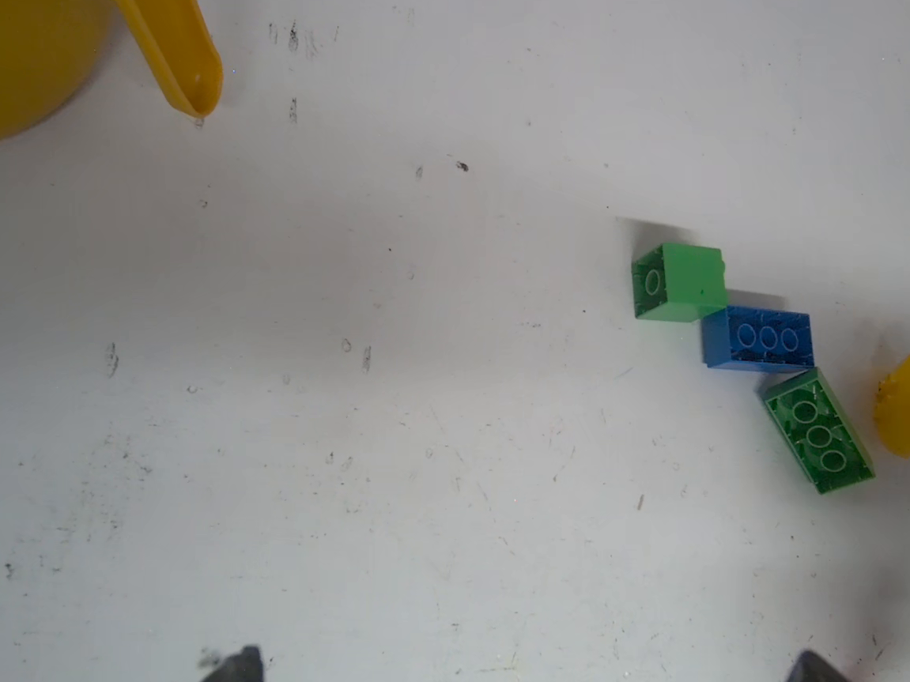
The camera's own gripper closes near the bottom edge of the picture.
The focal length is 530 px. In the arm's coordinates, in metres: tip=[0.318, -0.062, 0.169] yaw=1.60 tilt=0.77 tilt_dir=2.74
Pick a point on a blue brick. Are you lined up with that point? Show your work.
Blue brick: pixel (753, 338)
Where the gripper would land if it went straight down: (390, 573)
Offset right in the image ≈ 0.195 m
Offset up in the image ≈ 0.112 m
Image right, in the arm's axes = (cos(yaw), sin(yaw)) = (cos(1.60), sin(1.60)) = (-0.029, 1.000)
Image up, in the arm's axes = (-sin(yaw), cos(yaw)) = (-1.000, -0.029)
Move = offset right * image right + offset up * image up = 0.195 * (-0.029, 1.000) + 0.112 * (-1.000, -0.029) = (-0.118, 0.192) m
New position = tip + move = (0.318, -0.062) + (-0.118, 0.192) = (0.200, 0.130) m
Distance to move = sqrt((-0.118)^2 + 0.192^2) = 0.225 m
Lined up (within 0.02 m)? 0.225 >= 0.02, so no
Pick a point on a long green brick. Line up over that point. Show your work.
Long green brick: pixel (811, 420)
Where the gripper would land if it went straight down: (390, 573)
Offset right in the image ≈ 0.234 m
Offset up in the image ≈ 0.070 m
Image right, in the arm's axes = (cos(yaw), sin(yaw)) = (cos(1.60), sin(1.60)) = (-0.029, 1.000)
Image up, in the arm's axes = (-sin(yaw), cos(yaw)) = (-1.000, -0.029)
Move = offset right * image right + offset up * image up = 0.234 * (-0.029, 1.000) + 0.070 * (-1.000, -0.029) = (-0.077, 0.232) m
New position = tip + move = (0.318, -0.062) + (-0.077, 0.232) = (0.241, 0.170) m
Distance to move = sqrt((-0.077)^2 + 0.232^2) = 0.244 m
Lined up before moving (within 0.02 m)? 0.244 >= 0.02, so no
